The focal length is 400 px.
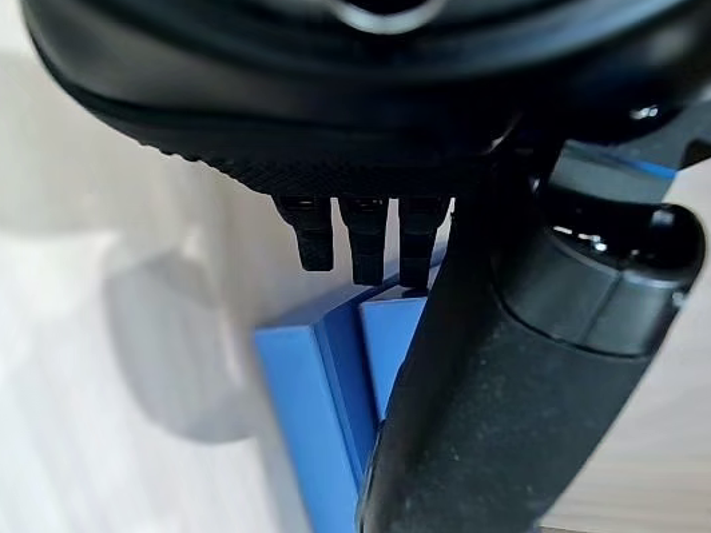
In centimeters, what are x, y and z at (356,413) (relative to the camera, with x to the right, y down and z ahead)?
(0.1, 7.2, 19.6)

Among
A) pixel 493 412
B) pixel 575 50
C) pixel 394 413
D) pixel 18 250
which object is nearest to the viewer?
pixel 575 50

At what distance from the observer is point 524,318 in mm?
64

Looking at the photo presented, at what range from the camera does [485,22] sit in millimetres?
48

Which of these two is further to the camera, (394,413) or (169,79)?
(394,413)

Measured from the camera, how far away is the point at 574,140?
0.059 m

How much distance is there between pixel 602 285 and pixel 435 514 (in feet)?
0.202

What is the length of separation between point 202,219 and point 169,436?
0.089 meters

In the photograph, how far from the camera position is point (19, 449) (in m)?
0.132

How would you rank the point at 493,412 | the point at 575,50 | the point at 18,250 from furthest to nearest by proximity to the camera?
the point at 18,250 > the point at 493,412 > the point at 575,50

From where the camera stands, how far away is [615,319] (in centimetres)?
5.8

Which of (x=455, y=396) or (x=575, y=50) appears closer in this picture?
(x=575, y=50)

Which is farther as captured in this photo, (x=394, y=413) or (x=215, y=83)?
(x=394, y=413)

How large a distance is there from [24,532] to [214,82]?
0.153 metres

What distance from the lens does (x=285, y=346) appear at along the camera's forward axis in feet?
0.626

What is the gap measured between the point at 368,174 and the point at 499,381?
46 mm

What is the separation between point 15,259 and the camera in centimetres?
13.4

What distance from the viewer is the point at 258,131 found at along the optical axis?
64 mm

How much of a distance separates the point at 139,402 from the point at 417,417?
0.386 ft

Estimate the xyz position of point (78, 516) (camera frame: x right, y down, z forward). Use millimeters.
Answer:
(-90, 82, 141)

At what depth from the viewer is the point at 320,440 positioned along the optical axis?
197 mm

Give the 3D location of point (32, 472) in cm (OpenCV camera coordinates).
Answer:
(-9.8, 6.3, 13.4)
